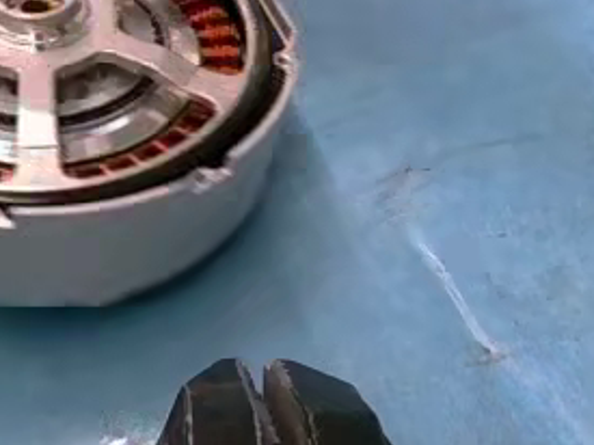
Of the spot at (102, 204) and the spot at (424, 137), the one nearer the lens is the spot at (102, 204).
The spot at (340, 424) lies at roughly 0.077 m from the camera.
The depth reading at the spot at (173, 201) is 0.138 m.
